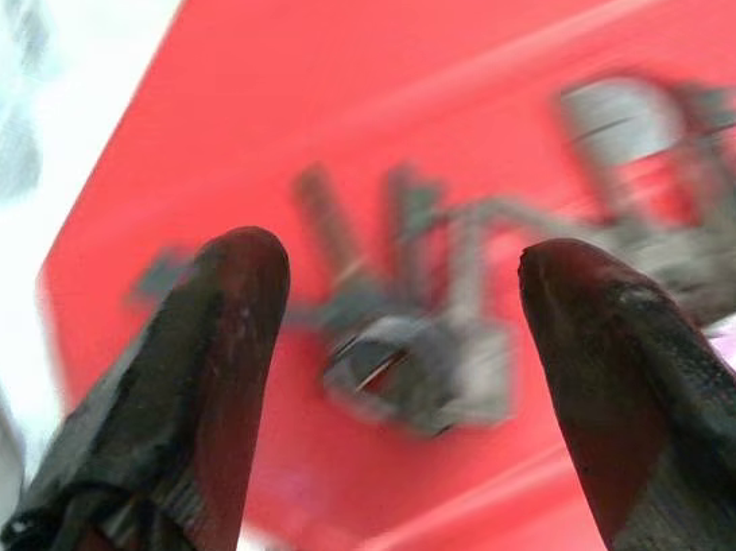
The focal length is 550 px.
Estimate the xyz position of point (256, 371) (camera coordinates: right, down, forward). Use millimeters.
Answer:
(-16, 14, 80)

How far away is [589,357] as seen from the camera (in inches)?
2.83

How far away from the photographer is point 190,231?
0.142 meters

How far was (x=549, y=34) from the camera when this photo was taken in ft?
0.469

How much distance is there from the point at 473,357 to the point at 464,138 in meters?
0.058

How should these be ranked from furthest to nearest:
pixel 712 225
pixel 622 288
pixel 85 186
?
pixel 85 186 > pixel 712 225 > pixel 622 288

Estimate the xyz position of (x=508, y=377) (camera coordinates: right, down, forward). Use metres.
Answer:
(0.032, 0.023, 0.122)

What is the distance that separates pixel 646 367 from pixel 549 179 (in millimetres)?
85

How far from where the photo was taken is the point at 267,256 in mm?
91

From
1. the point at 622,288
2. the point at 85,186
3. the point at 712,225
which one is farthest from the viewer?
the point at 85,186

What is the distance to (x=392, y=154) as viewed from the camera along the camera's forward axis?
5.62 inches

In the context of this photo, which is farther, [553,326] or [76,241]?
[76,241]

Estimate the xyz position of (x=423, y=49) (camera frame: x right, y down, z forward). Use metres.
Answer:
(0.015, -0.062, 0.148)

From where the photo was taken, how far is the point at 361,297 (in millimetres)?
132

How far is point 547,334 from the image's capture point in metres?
0.092

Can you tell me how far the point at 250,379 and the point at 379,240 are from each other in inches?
2.66

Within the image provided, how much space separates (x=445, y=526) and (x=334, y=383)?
39 millimetres

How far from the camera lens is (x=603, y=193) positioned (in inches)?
5.27

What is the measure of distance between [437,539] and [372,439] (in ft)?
0.081

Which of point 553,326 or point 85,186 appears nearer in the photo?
point 553,326

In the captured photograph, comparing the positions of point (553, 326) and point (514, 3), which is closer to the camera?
point (553, 326)

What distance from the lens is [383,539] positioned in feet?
0.383

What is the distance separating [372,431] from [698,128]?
0.110m
